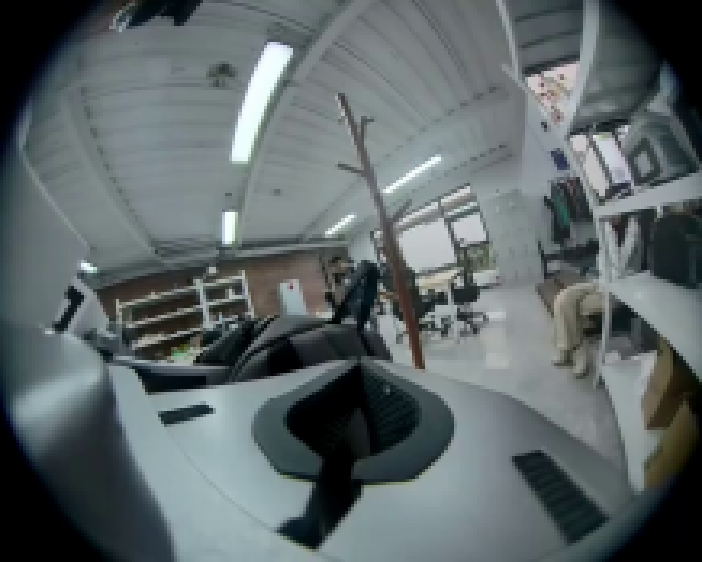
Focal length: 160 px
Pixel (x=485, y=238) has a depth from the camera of 321 cm.
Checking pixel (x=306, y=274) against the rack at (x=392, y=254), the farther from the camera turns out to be pixel (x=306, y=274).
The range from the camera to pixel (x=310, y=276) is 485 cm.
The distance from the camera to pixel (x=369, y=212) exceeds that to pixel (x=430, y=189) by 75 cm.
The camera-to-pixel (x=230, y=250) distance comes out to 338 cm.
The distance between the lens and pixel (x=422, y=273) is 244 cm.
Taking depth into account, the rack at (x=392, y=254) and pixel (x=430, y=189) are 435 cm apart.
